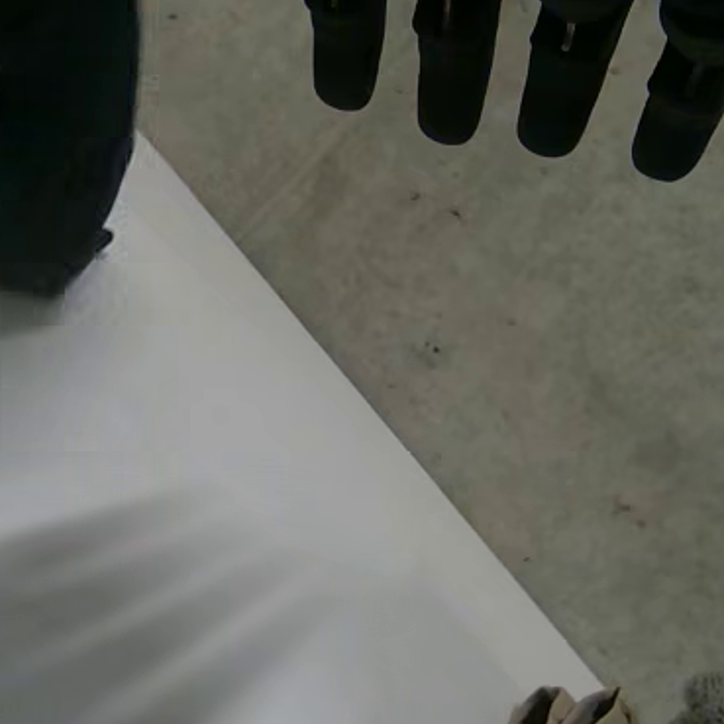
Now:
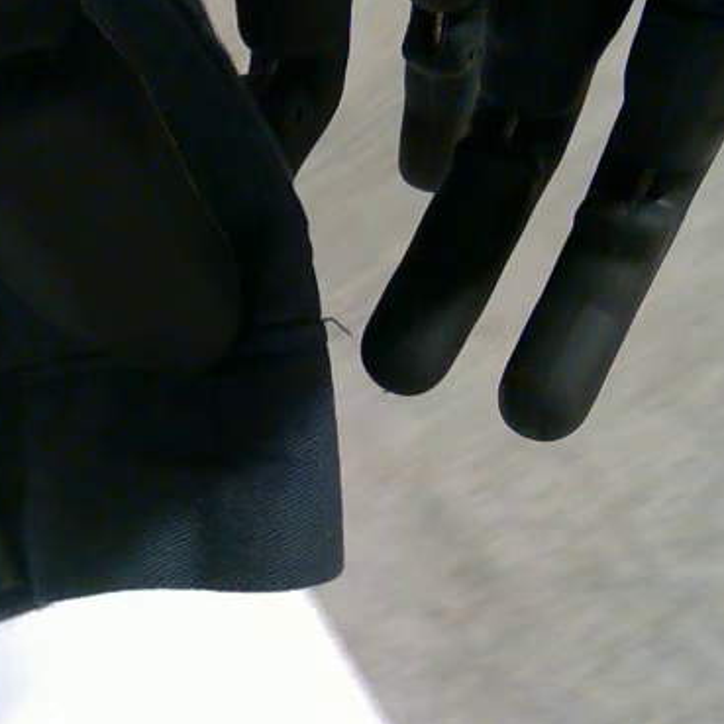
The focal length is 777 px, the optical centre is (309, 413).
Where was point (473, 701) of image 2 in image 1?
[686, 609]
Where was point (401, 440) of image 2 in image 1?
[546, 316]
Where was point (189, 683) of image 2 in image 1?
[373, 569]
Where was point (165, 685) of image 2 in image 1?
[349, 565]
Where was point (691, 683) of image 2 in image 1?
out of view
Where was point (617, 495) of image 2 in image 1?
out of view
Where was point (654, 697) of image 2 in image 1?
out of view
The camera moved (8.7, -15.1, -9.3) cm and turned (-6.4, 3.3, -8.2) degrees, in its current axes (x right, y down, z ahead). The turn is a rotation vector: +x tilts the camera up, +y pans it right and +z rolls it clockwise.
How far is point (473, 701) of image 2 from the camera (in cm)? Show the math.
Match in image 1: (686, 609)
Lens distortion: small
Corrected for the turn = (686, 609) rotated by (6.4, -3.3, 8.2) degrees = (600, 561)
Disparity in y = 561 - 701 = -140 px
Pixels from centre = 561 - 413 = 148 px
Depth = (focal length * move down - pixels from centre * move ahead) / disparity = (777 * (-15.1) - 148 * (-9.3)) / (-140) = (-11732.7 - (-1376.4)) / (-140) = -10356.3 / (-140) = 74.0 cm
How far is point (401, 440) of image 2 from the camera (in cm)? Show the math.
Match in image 1: (546, 316)
Lens distortion: small
Corrected for the turn = (546, 316) rotated by (6.4, -3.3, 8.2) degrees = (519, 261)
Disparity in y = 261 - 440 = -179 px
Pixels from centre = 261 - 413 = -152 px
Depth = (focal length * move down - pixels from centre * move ahead) / disparity = (777 * (-15.1) - (-152) * (-9.3)) / (-179) = (-11732.7 - 1413.6) / (-179) = -13146.3 / (-179) = 73.4 cm
